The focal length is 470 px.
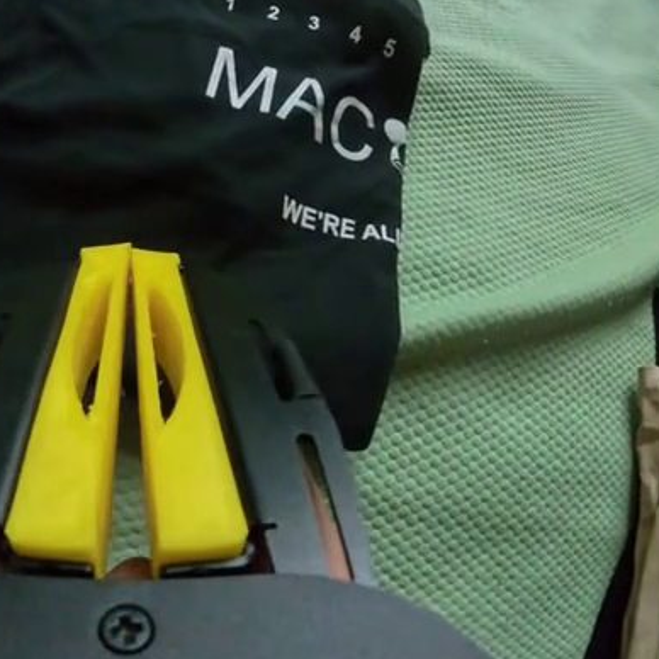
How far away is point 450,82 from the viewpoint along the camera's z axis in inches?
13.30

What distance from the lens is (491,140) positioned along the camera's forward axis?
34.7 centimetres

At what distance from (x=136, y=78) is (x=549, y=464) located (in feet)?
1.090

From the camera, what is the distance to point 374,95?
11.17 inches

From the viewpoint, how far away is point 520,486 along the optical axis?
11.18 inches

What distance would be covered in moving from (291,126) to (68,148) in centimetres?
11.9

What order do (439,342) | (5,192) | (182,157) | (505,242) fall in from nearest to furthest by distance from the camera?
(5,192) → (182,157) → (439,342) → (505,242)

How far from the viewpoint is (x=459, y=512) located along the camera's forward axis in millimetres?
264

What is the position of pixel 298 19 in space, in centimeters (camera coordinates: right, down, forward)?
(-0.7, -19.1, 26.2)

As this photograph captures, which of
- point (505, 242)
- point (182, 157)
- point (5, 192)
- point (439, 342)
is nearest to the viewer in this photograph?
point (5, 192)

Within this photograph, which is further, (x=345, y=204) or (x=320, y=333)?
(x=345, y=204)

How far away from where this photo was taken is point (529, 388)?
302 mm

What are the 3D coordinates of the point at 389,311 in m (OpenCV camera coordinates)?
(0.031, -0.009, 0.245)

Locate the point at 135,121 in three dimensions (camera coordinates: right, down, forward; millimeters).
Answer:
(-91, -103, 204)

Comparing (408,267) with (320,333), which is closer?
(320,333)

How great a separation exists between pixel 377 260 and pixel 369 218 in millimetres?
28

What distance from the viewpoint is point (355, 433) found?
0.726 ft

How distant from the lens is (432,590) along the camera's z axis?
0.826 ft

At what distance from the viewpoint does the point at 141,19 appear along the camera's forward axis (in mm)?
220

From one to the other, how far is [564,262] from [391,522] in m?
0.221

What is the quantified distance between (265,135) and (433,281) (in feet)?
0.420

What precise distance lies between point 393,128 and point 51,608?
0.304m
